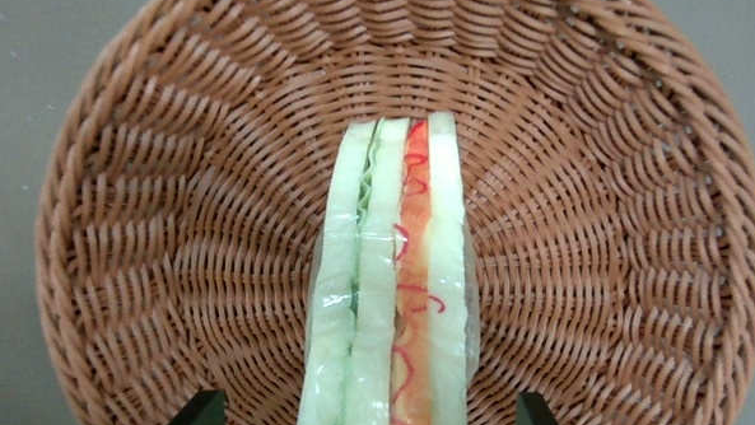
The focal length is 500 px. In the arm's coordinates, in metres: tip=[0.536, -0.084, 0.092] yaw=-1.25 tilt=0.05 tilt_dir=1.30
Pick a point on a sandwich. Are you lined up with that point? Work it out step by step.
Sandwich: pixel (388, 325)
Where the gripper would land: (374, 400)
Offset right in the picture ≈ 0.006 m
Offset up in the picture ≈ 0.028 m
Picture right, in the arm's axes = (cos(yaw), sin(yaw)) = (cos(-1.25), sin(-1.25)) = (0.315, -0.949)
Picture up, in the arm's axes = (-sin(yaw), cos(yaw)) = (0.949, 0.315)
Move = offset right · picture right + offset up · picture up = 0.006 · (0.315, -0.949) + 0.028 · (0.949, 0.315) = (0.028, 0.003) m
New position = tip + move = (0.536, -0.084) + (0.028, 0.003) = (0.564, -0.081) m
Distance to move = √(0.028² + 0.003²) = 0.028 m
Lined up (within 0.02 m)? 0.028 ≥ 0.02, so no
